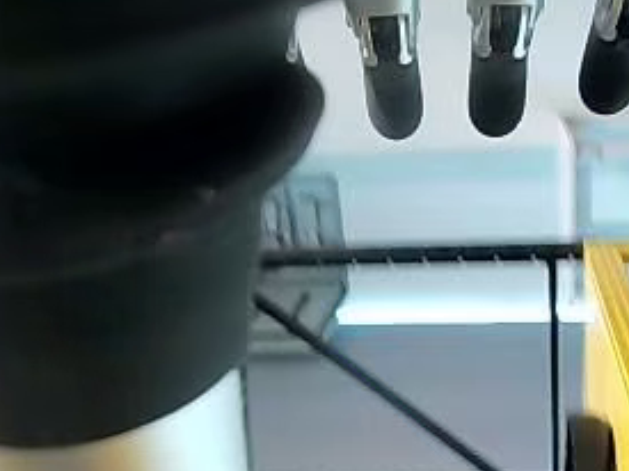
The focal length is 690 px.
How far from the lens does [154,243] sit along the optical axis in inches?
3.01

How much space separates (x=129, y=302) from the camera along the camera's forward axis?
82 mm

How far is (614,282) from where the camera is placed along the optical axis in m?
0.87

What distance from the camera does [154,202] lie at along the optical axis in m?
0.07

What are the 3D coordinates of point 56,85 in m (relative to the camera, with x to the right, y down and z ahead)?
(-0.022, -0.013, 0.065)

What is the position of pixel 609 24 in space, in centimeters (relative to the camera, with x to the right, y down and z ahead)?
(7.0, -5.1, 15.7)

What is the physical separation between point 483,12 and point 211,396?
0.12 m

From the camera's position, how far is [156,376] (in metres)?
0.09

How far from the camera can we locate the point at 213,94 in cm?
7.2

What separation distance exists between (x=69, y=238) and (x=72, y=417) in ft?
0.09

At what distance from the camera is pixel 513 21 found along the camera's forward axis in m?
0.17

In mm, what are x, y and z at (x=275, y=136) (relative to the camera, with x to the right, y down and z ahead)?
(-4, -11, 78)

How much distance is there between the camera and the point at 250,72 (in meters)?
0.07

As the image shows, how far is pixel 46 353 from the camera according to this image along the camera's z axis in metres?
0.08
